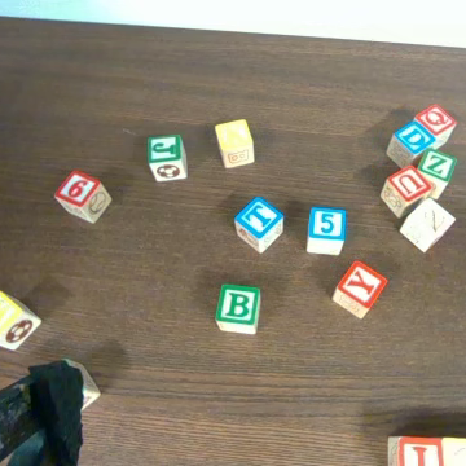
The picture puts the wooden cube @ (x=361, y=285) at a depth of 33.3 cm.
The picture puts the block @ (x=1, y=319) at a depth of 31.6 cm.
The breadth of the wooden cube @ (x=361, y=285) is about 2.9 cm.
